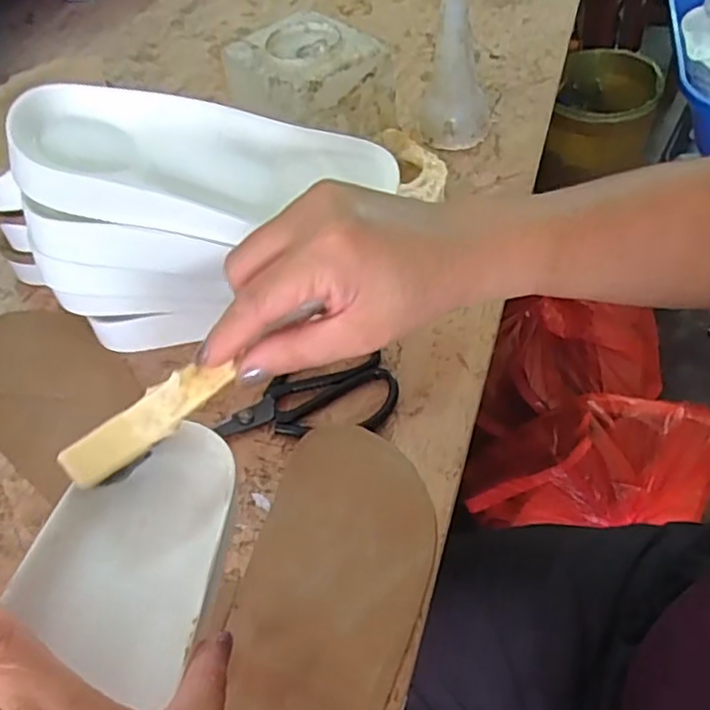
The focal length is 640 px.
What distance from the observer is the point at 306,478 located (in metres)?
0.429

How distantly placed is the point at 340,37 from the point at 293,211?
31.9cm

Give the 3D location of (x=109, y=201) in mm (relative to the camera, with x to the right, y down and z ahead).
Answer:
(-142, -89, 394)

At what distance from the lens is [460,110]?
24.73 inches

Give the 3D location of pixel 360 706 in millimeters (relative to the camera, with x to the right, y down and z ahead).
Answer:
(4, 190, 336)

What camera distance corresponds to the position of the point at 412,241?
0.939ft

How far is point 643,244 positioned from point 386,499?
8.50 inches

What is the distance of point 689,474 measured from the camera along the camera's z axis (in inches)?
35.37

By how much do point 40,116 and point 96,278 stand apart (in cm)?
10.0

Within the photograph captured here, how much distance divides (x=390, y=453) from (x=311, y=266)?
19.9cm

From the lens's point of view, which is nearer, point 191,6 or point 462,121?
point 462,121

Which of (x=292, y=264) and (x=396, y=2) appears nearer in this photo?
(x=292, y=264)

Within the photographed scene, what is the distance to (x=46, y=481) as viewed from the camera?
0.456m

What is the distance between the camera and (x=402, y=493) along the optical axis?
411mm

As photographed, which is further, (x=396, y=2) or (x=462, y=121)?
(x=396, y=2)

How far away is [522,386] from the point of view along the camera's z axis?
3.474 ft

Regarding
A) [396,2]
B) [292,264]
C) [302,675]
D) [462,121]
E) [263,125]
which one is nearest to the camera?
[292,264]

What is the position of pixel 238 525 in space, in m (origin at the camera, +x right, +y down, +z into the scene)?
(-0.073, 0.111, 0.416)

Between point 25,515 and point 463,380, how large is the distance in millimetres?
315

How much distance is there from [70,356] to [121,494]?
0.812 ft

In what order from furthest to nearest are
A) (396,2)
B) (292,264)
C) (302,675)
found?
(396,2), (302,675), (292,264)

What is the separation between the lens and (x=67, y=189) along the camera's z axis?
0.390 metres

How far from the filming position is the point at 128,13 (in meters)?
0.907
